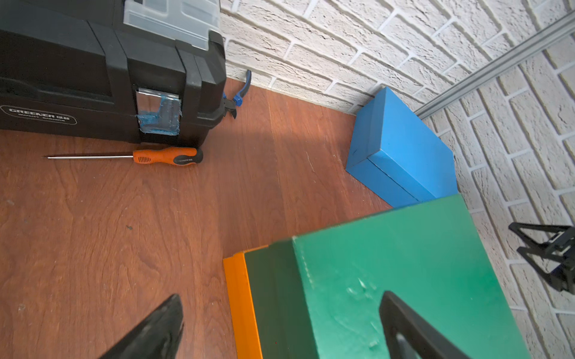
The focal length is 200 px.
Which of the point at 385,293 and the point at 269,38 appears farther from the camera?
the point at 269,38

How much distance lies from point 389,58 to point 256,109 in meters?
0.38

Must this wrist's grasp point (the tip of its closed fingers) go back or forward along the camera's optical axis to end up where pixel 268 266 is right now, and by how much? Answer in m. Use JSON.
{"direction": "forward", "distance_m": 0.092}

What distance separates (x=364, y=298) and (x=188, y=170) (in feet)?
1.07

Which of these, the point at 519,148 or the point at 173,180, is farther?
the point at 519,148

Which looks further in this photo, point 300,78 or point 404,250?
point 300,78

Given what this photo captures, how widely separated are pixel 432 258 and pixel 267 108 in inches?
16.86

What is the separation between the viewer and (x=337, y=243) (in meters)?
0.17

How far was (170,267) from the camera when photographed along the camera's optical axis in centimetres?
30.5

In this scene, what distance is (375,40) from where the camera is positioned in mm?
479

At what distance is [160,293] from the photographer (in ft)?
0.95

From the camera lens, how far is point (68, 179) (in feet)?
0.92

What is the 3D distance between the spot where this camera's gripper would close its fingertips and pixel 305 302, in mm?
55

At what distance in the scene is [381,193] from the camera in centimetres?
59.7

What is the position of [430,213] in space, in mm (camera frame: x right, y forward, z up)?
(186, 256, -38)

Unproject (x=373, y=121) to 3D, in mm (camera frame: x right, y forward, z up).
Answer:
(250, 564, 156)

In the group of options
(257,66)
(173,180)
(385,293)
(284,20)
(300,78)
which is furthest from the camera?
(300,78)

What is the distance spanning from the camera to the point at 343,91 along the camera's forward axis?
612mm

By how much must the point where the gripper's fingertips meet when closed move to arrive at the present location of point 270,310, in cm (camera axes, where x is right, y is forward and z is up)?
(-1.4, 9.5, -6.5)

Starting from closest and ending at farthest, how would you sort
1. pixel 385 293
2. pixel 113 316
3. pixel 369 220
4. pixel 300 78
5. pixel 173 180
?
pixel 385 293, pixel 369 220, pixel 113 316, pixel 173 180, pixel 300 78

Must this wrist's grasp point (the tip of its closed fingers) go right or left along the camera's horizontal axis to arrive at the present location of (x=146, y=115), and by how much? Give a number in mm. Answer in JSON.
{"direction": "left", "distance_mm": 172}

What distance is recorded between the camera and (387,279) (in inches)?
7.19

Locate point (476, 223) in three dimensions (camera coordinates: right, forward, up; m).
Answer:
(0.621, 0.648, -0.128)

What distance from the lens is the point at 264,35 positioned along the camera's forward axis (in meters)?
0.42

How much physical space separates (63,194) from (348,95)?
2.216ft

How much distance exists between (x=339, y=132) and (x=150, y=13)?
1.651 ft

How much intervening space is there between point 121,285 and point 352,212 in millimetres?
483
